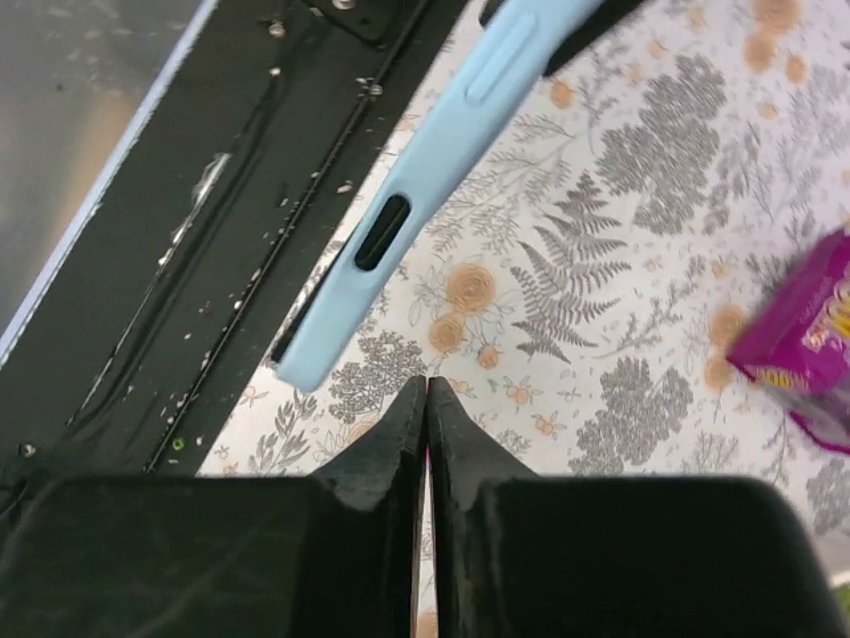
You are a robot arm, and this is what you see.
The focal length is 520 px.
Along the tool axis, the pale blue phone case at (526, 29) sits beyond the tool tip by 18 millimeters.
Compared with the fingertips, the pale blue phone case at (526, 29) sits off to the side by 19 millimeters right.
